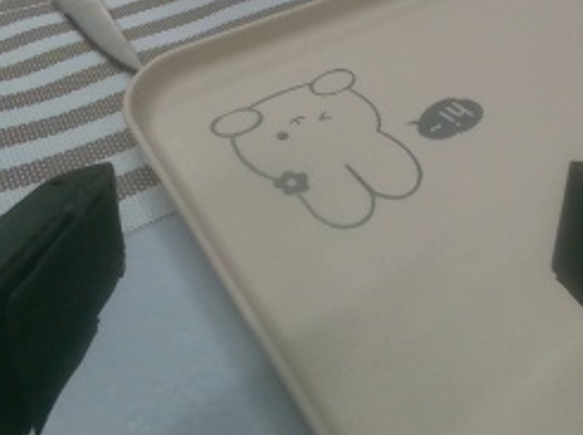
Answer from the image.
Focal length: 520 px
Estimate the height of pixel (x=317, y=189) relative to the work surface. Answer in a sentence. Its height is 0 mm.
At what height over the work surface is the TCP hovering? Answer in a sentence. The tips are 59 mm up.
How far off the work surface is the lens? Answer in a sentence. The camera is at 148 mm.
